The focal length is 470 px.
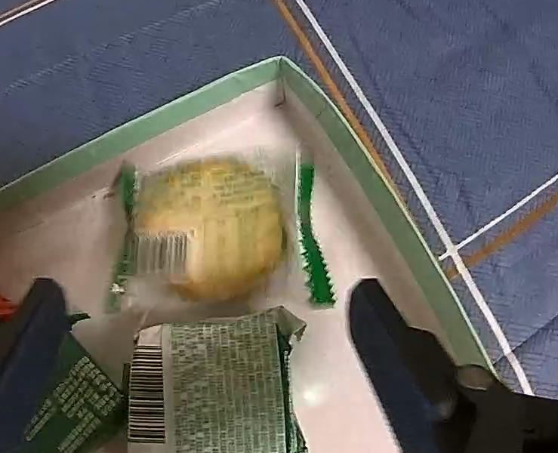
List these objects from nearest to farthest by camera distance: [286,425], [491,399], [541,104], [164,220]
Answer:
[491,399]
[286,425]
[164,220]
[541,104]

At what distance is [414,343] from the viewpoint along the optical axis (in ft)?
0.29

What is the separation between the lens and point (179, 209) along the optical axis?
162 mm

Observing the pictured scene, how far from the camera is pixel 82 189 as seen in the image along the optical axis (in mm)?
182

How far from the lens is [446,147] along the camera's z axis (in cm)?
18.8

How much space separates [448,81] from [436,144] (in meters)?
0.03

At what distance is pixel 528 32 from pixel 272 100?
14.5 cm

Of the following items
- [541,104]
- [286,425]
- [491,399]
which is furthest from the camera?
[541,104]

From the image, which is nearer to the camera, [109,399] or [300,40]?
[109,399]

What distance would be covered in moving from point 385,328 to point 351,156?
0.09 metres

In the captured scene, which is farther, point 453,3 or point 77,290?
point 453,3

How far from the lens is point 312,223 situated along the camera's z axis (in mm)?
182

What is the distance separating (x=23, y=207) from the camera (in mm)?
174

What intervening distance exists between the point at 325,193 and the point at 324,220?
0.036 feet

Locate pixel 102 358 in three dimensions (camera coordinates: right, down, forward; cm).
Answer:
(-6.7, 5.4, 16.9)

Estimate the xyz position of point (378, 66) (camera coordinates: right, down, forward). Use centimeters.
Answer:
(4.8, -7.2, 20.2)

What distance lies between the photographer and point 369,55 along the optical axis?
20.3cm

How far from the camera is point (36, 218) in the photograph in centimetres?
18.2

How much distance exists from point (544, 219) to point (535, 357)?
5.7cm

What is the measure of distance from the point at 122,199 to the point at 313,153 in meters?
0.08

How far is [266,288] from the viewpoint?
162 millimetres

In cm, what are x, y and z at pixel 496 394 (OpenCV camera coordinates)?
(4.0, 3.1, 7.4)

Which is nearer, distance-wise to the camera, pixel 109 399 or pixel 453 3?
pixel 109 399
